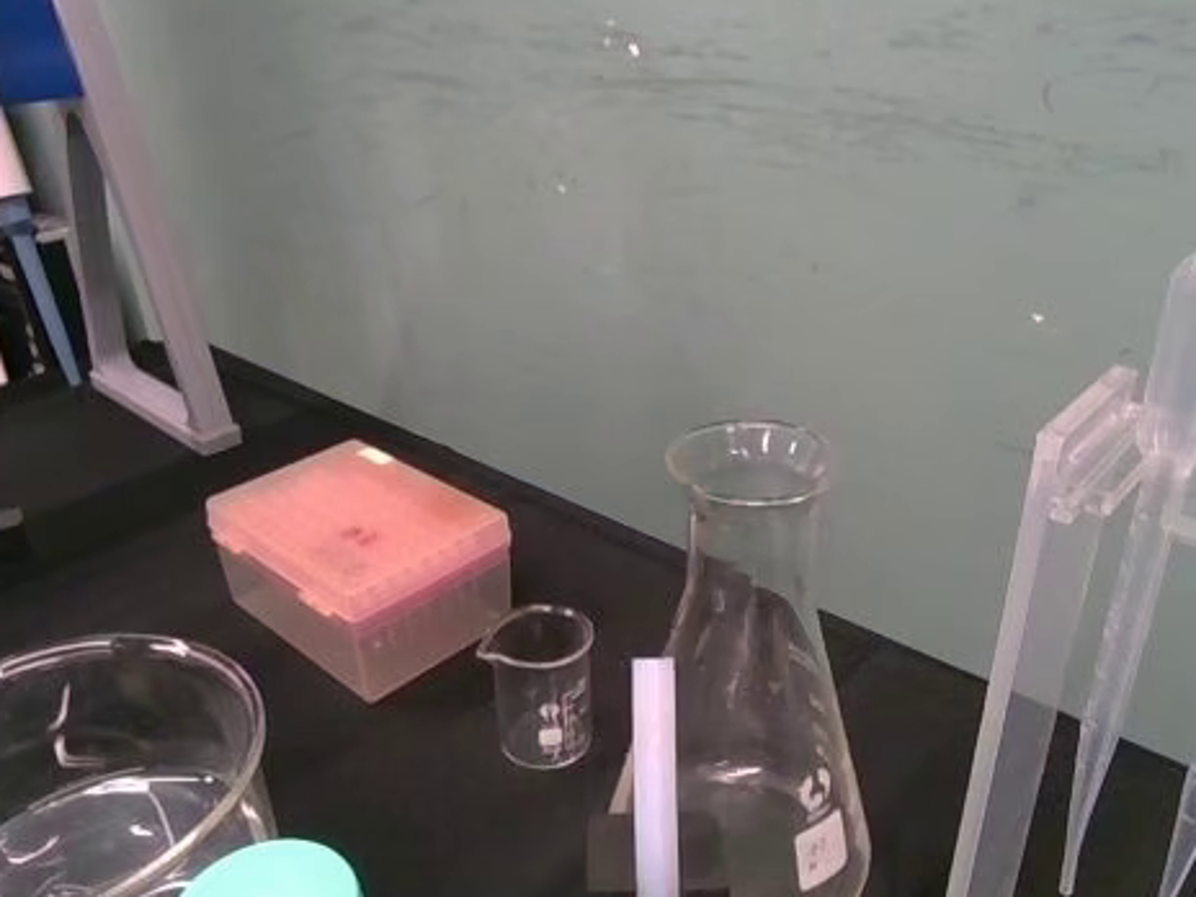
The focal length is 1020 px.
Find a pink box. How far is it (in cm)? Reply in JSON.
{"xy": [372, 565], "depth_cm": 40.8}
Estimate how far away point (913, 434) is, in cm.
69.4
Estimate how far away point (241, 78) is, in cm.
112.6
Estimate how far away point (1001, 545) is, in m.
0.675
